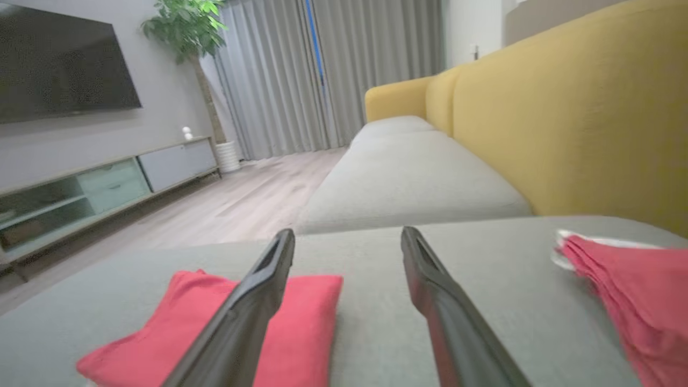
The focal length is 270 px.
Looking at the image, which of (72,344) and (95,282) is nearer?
(72,344)

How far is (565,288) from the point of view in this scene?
25.2 cm

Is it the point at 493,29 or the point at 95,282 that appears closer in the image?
the point at 95,282

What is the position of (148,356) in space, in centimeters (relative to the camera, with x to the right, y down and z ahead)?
(-16.7, 12.1, 21.9)

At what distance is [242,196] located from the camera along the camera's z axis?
221.5cm

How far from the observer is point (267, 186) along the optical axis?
7.806 ft

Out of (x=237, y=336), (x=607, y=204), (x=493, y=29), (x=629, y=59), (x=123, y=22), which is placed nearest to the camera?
(x=237, y=336)

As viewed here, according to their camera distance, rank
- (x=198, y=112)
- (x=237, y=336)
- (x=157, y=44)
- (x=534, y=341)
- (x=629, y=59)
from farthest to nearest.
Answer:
(x=198, y=112)
(x=157, y=44)
(x=629, y=59)
(x=534, y=341)
(x=237, y=336)

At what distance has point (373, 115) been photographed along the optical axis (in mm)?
2673

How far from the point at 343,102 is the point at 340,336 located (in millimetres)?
3630

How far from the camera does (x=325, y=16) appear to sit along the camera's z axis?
3140 millimetres

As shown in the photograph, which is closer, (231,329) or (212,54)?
(231,329)

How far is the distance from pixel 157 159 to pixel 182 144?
34.0 cm

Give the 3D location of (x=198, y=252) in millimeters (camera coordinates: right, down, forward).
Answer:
(-266, 69, 479)

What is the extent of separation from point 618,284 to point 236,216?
72.18 inches

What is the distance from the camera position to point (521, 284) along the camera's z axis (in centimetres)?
26.7

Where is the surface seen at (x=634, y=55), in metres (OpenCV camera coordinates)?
(0.444, -0.244, 0.374)

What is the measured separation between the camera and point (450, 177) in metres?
0.669

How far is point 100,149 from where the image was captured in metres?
2.067

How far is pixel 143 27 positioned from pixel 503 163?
136.15 inches

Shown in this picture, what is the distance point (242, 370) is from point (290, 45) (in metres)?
4.000

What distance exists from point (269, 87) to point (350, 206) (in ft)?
11.718

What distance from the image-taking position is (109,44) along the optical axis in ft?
6.896
